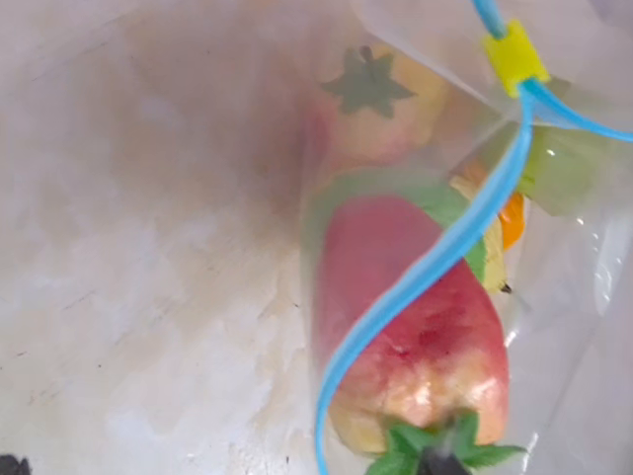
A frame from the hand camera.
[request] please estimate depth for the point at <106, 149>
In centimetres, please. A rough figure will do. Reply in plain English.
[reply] The estimated depth of the point at <106, 149> from the camera is 30cm.
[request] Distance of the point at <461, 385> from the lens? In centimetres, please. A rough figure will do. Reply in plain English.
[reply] Seen from the camera, the point at <461, 385> lies at a depth of 19cm.
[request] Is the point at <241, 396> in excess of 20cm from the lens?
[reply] Yep
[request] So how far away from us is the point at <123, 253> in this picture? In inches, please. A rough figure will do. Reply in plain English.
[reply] In camera coordinates, the point at <123, 253> has a depth of 12in.
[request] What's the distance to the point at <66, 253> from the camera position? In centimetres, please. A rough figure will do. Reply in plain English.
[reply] In camera coordinates, the point at <66, 253> has a depth of 28cm.
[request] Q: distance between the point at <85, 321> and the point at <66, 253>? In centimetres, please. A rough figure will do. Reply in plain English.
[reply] Measured point to point, the point at <85, 321> and the point at <66, 253> are 3cm apart.
